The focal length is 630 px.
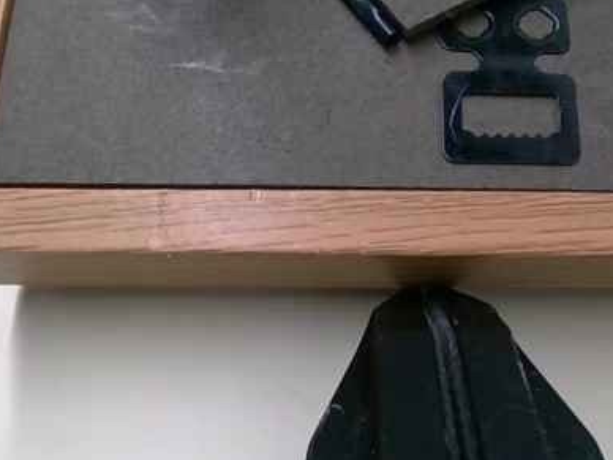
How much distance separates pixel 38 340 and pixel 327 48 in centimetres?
6.9

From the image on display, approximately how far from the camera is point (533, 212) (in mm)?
82

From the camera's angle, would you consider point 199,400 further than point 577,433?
Yes

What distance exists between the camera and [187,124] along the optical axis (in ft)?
0.298

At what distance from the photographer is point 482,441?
60 millimetres

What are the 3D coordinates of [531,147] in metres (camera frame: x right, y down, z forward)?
(0.032, -0.012, 0.087)

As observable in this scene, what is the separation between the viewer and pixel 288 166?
0.287 feet

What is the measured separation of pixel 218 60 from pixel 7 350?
61 mm

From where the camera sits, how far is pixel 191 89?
9.3cm

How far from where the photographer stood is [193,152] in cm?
8.9

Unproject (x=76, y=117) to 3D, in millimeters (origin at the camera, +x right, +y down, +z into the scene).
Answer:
(-32, -16, 92)

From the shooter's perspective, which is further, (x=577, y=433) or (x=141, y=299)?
(x=141, y=299)

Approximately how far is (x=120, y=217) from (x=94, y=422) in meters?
0.039

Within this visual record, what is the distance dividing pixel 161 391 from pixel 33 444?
0.072ft

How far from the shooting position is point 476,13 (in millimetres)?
97

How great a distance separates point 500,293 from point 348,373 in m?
0.036

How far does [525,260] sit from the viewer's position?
81 millimetres

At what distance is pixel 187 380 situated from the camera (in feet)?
0.340

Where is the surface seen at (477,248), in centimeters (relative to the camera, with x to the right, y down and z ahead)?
(2.2, 0.2, 7.9)

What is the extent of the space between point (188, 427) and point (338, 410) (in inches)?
1.63

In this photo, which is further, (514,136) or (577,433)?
(514,136)
